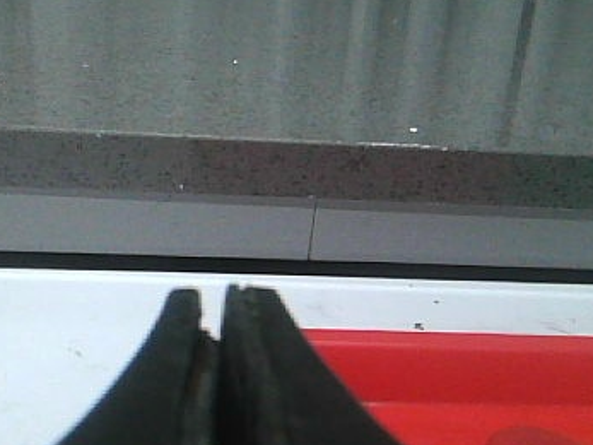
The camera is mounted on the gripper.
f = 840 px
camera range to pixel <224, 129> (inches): 20.8
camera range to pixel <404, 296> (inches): 21.8
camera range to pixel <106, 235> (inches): 21.4
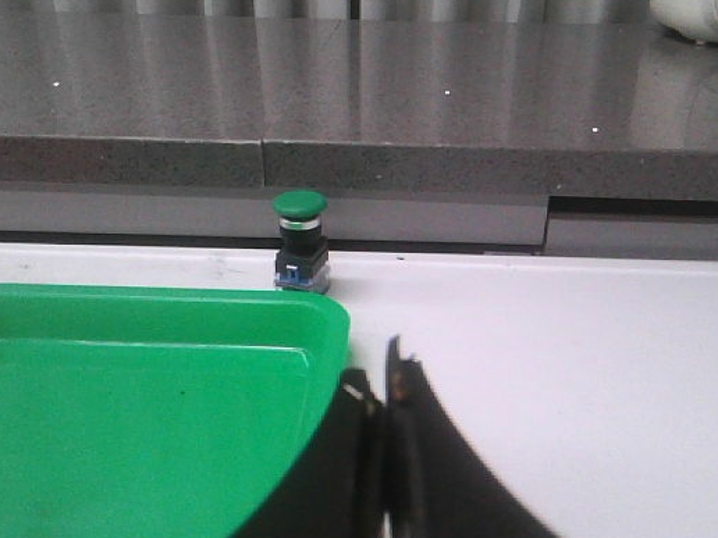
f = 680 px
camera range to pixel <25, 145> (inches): 20.9
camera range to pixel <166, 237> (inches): 22.8
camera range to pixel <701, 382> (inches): 16.3
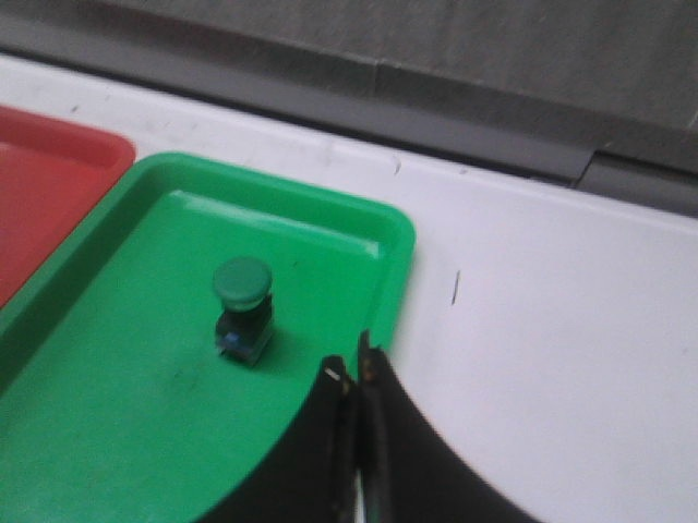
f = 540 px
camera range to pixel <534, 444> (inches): 14.3
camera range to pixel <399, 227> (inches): 18.0
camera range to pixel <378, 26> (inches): 21.8
